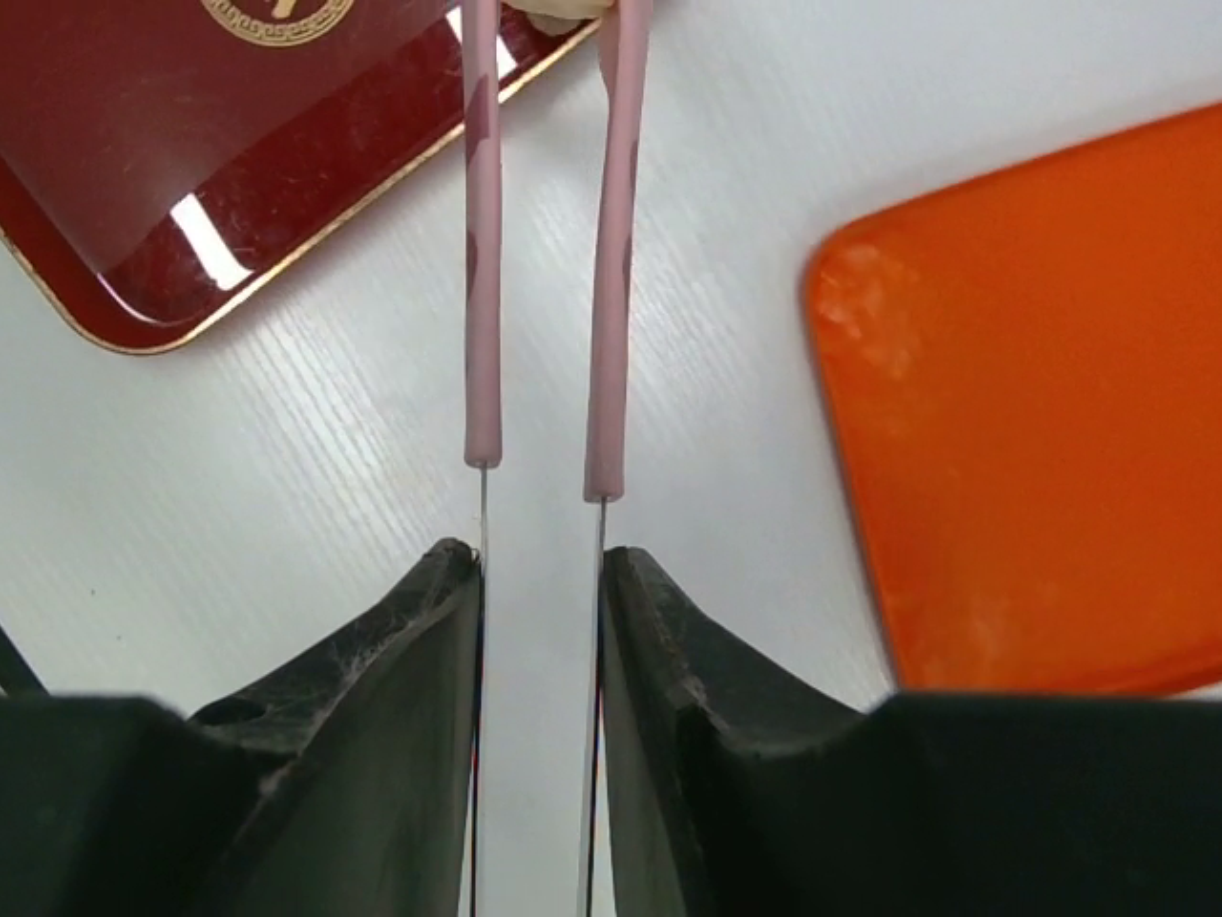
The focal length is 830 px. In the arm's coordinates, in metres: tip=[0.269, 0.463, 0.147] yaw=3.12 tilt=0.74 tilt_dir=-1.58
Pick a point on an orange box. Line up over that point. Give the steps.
Orange box: at (1093, 316)
Spot straight below the gripper: (551, 456)
Gap right in the picture ≈ 0.177 m
Gap up in the picture ≈ 0.049 m
Picture right, in the arm's axes = (cos(yaw), sin(yaw)) = (cos(3.12), sin(3.12)) = (-1.000, 0.022)
Picture up, in the arm's axes = (-sin(yaw), cos(yaw)) = (-0.022, -1.000)
Move = gap right · picture right + gap up · picture up = 0.177 · (-1.000, 0.022) + 0.049 · (-0.022, -1.000) = (-0.178, -0.045) m
Goal = tip + move = (0.269, 0.463) + (-0.178, -0.045) = (0.091, 0.418) m
Length of the move = √((-0.178)² + (-0.045)²) = 0.184 m
Lined up already (within 0.02 m)? 0.184 ≥ 0.02, so no
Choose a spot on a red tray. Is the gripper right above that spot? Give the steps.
Red tray: at (170, 134)
Spot straight below the gripper: (551, 456)
Gap right in the picture ≈ -0.122 m
Gap up in the picture ≈ 0.103 m
Picture right, in the arm's axes = (cos(yaw), sin(yaw)) = (cos(3.12), sin(3.12)) = (-1.000, 0.022)
Picture up, in the arm's axes = (-sin(yaw), cos(yaw)) = (-0.022, -1.000)
Move = gap right · picture right + gap up · picture up = -0.122 · (-1.000, 0.022) + 0.103 · (-0.022, -1.000) = (0.120, -0.106) m
Goal = tip + move = (0.269, 0.463) + (0.120, -0.106) = (0.389, 0.357) m
Length of the move = √(0.120² + (-0.106)²) = 0.160 m
Lined up (within 0.02 m)? 0.160 ≥ 0.02, so no
